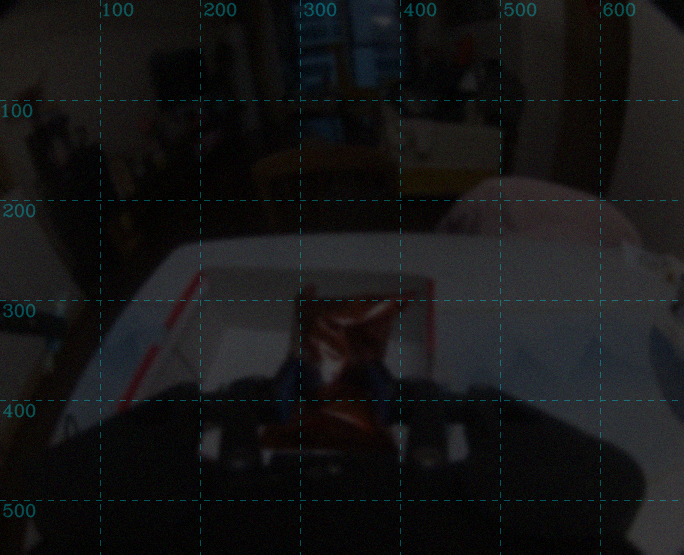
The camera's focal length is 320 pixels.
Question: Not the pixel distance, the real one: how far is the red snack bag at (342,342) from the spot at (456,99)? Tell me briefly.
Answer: Just about 223 centimetres.

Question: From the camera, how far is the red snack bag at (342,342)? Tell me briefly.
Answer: 13 centimetres or so.

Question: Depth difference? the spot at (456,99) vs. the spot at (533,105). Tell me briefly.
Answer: It's 29 centimetres farther away.

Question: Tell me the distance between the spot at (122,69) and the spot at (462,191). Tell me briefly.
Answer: I get 324 centimetres.

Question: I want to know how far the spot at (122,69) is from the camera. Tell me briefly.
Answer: Its depth is about 198 centimetres.

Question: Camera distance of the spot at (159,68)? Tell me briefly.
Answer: Somewhere near 249 centimetres.

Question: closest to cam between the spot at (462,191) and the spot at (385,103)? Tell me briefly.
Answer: Pretty sure it's the spot at (462,191).

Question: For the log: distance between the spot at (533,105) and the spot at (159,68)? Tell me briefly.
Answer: It's about 361 centimetres.

